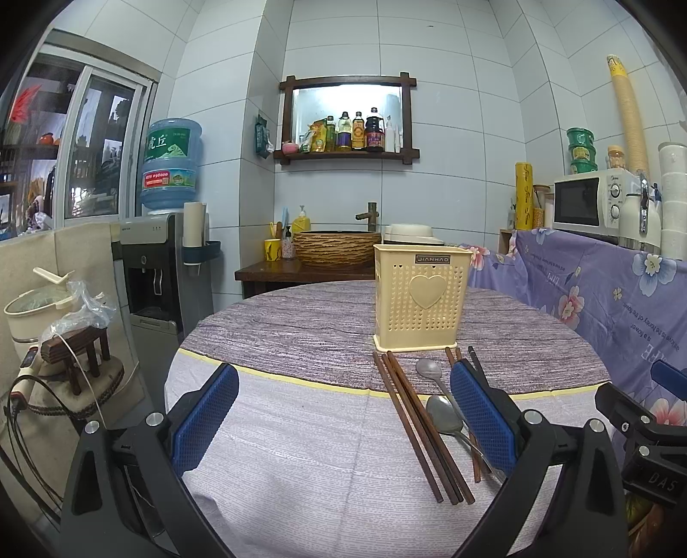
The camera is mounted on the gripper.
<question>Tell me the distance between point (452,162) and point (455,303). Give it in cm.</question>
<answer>118.8</answer>
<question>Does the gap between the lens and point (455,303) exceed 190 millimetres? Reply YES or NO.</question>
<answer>YES.</answer>
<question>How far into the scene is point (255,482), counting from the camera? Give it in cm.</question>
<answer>15.7</answer>
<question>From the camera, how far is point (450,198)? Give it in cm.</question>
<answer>128.0</answer>
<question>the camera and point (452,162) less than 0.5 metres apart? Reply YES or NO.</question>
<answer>NO.</answer>
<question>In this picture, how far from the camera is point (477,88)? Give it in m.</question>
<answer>1.074</answer>
